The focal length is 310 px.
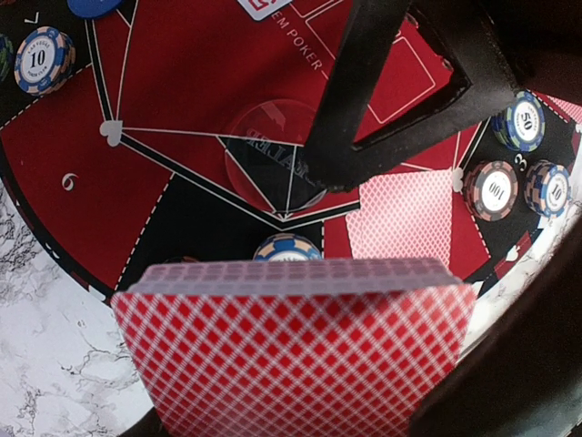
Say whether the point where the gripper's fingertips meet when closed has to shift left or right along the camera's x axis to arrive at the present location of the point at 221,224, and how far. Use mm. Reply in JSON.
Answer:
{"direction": "left", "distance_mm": 43}

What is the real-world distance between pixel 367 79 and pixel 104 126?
0.491ft

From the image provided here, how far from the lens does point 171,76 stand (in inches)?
5.67

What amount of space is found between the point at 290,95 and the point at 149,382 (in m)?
0.146

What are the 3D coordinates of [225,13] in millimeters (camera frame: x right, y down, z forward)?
(-39, -115, 138)

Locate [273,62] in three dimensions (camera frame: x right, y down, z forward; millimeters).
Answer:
(-13, -87, 148)

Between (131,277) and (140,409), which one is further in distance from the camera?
(140,409)

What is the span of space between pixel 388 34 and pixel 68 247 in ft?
0.681

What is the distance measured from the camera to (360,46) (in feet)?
0.226

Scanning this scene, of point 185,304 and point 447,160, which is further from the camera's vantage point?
point 447,160

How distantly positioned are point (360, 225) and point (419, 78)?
0.095m

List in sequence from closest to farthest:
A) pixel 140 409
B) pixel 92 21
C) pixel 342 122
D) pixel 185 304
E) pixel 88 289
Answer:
pixel 185 304, pixel 342 122, pixel 92 21, pixel 88 289, pixel 140 409

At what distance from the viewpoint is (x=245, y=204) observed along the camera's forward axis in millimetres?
168

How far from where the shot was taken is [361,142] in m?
0.086

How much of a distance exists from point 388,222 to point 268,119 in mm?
92

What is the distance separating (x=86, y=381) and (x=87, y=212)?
0.503 ft

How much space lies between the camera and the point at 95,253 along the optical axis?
0.543ft

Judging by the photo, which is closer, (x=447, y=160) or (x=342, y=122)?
(x=342, y=122)

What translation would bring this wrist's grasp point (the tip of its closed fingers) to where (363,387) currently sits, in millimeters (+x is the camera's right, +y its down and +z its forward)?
(11, -23, -42)

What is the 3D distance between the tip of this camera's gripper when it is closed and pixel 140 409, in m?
0.204

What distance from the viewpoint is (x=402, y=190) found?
0.573 feet

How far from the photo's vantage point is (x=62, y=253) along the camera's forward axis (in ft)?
0.535

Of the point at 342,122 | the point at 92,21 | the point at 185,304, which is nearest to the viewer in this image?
the point at 185,304

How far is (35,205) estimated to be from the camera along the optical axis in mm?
152

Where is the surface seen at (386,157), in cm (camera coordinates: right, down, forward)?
(2.6, -2.0, 8.6)

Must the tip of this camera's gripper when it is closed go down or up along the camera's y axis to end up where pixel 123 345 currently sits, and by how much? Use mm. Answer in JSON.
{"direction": "down", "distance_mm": 35}

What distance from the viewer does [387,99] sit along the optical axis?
0.524 feet
